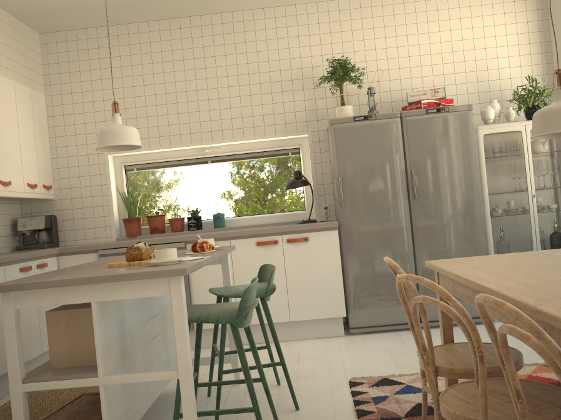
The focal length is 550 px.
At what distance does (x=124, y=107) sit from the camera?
5066 mm

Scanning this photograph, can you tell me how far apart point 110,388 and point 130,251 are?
608mm

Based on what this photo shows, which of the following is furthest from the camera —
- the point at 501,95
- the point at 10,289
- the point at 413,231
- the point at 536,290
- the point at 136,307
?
the point at 501,95

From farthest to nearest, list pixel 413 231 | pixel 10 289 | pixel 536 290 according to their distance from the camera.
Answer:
pixel 413 231, pixel 10 289, pixel 536 290

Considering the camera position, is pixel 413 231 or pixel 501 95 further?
pixel 501 95

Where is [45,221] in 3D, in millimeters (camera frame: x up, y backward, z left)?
(-102, -4882, 2063)

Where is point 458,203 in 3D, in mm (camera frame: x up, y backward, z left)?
(52, -4408, -1412)

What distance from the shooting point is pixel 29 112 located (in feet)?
15.6

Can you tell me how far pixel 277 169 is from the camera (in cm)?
518

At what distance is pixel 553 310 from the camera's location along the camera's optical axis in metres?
1.25

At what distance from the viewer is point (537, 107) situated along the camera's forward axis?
14.9 feet

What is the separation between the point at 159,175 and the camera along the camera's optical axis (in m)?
5.23

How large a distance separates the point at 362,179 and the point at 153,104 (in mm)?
2043

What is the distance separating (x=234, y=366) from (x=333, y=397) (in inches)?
27.0

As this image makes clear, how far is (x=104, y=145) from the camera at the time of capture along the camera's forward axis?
2.69 m

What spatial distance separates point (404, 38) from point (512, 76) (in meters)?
1.01

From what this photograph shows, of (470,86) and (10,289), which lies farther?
(470,86)

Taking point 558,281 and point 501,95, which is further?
point 501,95

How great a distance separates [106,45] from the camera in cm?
508

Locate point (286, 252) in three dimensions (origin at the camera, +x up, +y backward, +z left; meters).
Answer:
(-0.34, -4.44, -0.05)

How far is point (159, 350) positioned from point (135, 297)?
0.92 meters

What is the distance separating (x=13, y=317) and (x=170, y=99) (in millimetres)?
3195

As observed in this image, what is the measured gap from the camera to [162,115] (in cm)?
505
